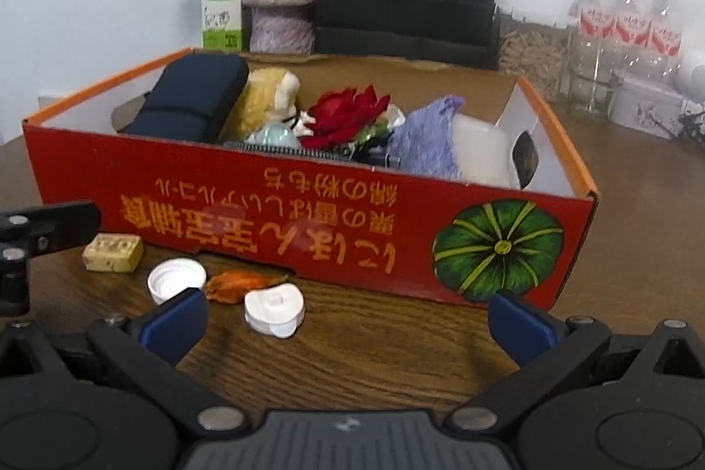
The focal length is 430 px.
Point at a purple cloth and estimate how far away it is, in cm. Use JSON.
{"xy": [421, 141], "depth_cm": 26.3}
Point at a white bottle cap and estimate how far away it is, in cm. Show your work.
Pixel: (276, 308)
Opposite edges: (244, 312), (304, 309)
Apparent size = sqrt((304 - 244)^2 + (312 - 309)^2) = 60 px
Real size: about 2.7 cm
Depth = focal length * real size / apparent size = 430 * 2.7 / 60 = 19.4 cm
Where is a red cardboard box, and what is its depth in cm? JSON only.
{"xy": [350, 225], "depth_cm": 19.4}
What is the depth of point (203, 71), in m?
0.298
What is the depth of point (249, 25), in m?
0.691
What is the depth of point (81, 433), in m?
0.045
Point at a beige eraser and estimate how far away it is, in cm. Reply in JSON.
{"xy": [118, 253], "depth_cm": 21.2}
